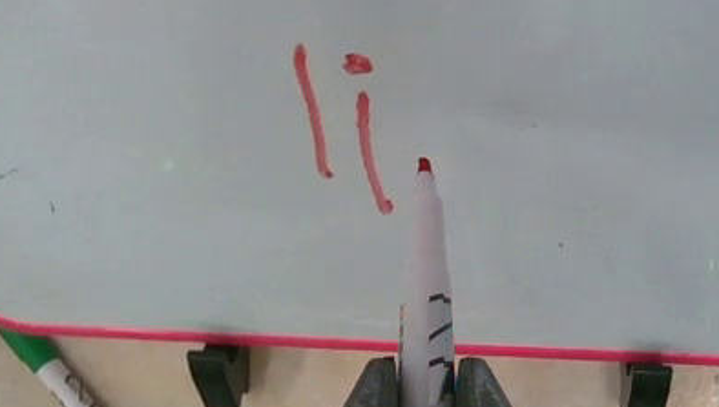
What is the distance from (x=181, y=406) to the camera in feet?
1.034

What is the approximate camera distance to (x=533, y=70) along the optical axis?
7.26 inches

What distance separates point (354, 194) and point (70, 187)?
85 millimetres

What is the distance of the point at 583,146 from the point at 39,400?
0.804ft

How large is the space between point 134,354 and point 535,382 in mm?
157

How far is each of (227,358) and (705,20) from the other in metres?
0.190

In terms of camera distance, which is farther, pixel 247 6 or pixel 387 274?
pixel 387 274

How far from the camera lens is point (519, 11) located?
0.174 meters

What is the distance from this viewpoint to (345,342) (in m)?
0.279

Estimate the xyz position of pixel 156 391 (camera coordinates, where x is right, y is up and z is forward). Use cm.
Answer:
(-7.9, -7.4, 31.7)

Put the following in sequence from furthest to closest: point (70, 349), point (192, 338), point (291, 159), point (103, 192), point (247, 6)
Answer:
point (70, 349) > point (192, 338) > point (103, 192) > point (291, 159) > point (247, 6)

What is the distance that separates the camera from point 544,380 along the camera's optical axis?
285 mm

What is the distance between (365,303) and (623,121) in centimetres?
10.9

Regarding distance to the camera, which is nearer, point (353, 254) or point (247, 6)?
point (247, 6)

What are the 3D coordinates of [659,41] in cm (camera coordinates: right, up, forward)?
(6.7, 3.6, 17.2)

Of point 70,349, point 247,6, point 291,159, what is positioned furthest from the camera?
point 70,349

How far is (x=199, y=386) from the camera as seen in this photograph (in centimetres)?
28.5

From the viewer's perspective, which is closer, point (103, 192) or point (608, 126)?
point (608, 126)

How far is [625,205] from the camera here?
0.210 meters

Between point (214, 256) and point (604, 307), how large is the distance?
12.5 cm

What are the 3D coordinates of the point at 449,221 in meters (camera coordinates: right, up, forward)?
(0.026, -0.005, 0.227)

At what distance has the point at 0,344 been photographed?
332mm

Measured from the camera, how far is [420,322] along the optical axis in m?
0.145
